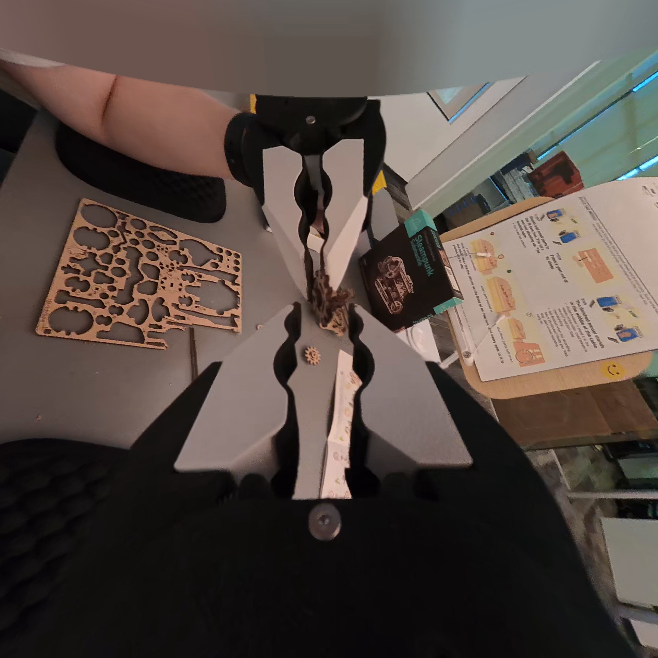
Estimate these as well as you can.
### Is the surface at column 70, row 540 less than 8 cm from the camera? Yes or no?
No

### How far does the surface at column 63, row 403 lie from the point of view of this shot?
23.3 cm

### Let me know the depth of the surface at column 480, row 139.
291.1 cm

### Which object, the surface at column 637, row 449 or the surface at column 32, row 551, has more distance to the camera?
The surface at column 637, row 449

